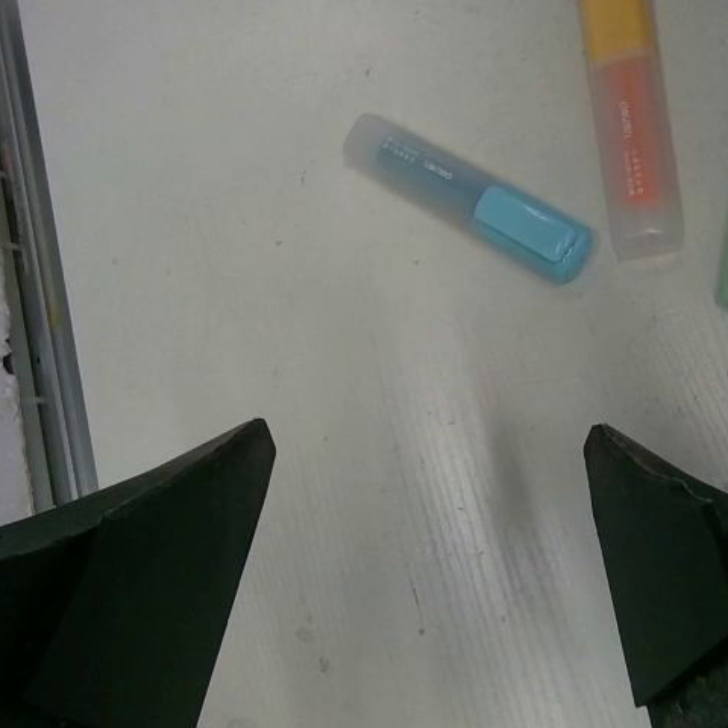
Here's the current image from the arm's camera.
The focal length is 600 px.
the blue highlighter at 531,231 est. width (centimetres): 2.4
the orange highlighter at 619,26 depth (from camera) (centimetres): 22.1
